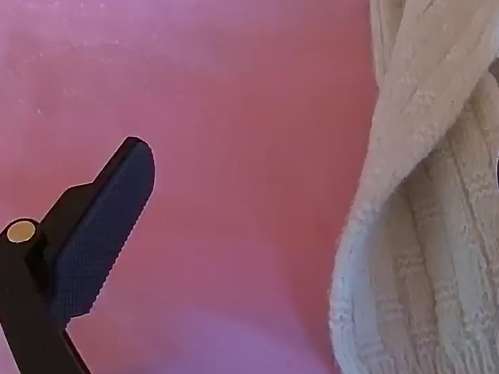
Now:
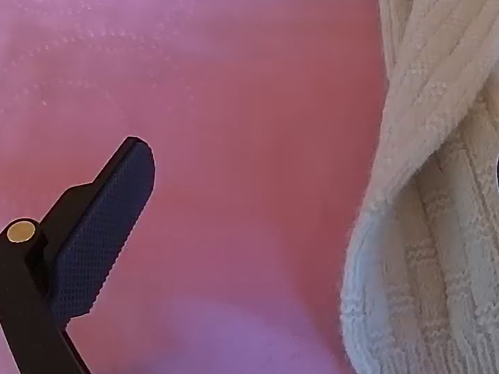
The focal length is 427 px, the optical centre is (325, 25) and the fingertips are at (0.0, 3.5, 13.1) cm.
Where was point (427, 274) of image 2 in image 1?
[417, 283]
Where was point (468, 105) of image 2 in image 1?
[456, 114]
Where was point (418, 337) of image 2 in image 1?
[407, 345]
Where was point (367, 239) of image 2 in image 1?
[355, 247]
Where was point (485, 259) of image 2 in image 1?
[473, 268]
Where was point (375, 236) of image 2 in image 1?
[364, 245]
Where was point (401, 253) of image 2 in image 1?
[390, 262]
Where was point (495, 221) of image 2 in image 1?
[483, 230]
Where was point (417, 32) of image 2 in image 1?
[408, 40]
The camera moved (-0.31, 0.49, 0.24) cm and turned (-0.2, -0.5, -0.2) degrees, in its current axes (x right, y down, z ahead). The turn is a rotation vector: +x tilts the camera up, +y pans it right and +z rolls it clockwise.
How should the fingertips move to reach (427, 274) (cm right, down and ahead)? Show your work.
Match in image 1: (417, 283)
Lens distortion: too large to triangulate
Depth by eye ≈ 16.4 cm
Right of the camera ≈ 4.6 cm
Down from the camera ≈ 11.2 cm
From the fingertips = (right, down, depth) - fingertips = (4.6, 11.2, 16.4) - (0.0, 3.5, 13.1) = (4.6, 7.7, 3.3) cm
If I closed now, would that point be between the fingertips? no
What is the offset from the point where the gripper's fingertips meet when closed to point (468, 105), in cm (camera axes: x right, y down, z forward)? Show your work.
Match in image 1: (456, 114)
Lens distortion: small
Without the rotation = (456, 114) rotated by (0.2, 0.5, 0.2) degrees = (460, 113)
Shift in x = 460 - 468 = -8 px, too small to triangulate
Depth by eye ≈ 19.8 cm
Right of the camera ≈ 7.0 cm
Down from the camera ≈ 3.9 cm
From the fingertips = (right, down, depth) - fingertips = (7.0, 3.9, 19.8) - (0.0, 3.5, 13.1) = (7.0, 0.4, 6.7) cm
If I closed now, would that point be between the fingertips? no
